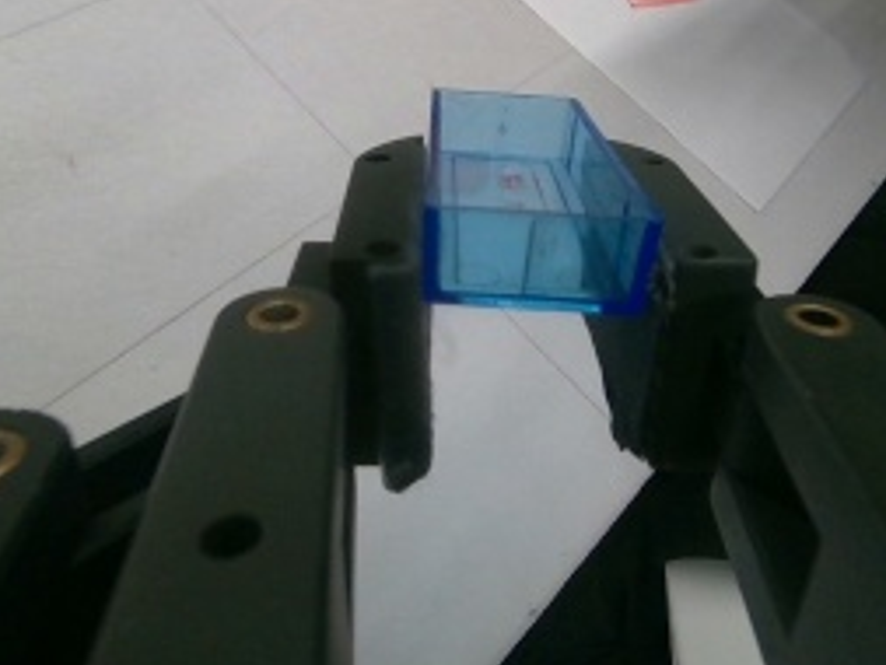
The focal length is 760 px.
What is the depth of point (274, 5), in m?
0.233
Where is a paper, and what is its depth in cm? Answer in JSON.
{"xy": [719, 57], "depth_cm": 28.3}
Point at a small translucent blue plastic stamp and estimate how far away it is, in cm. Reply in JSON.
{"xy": [541, 215], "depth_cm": 9.1}
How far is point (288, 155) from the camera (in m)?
0.210
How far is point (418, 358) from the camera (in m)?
0.089
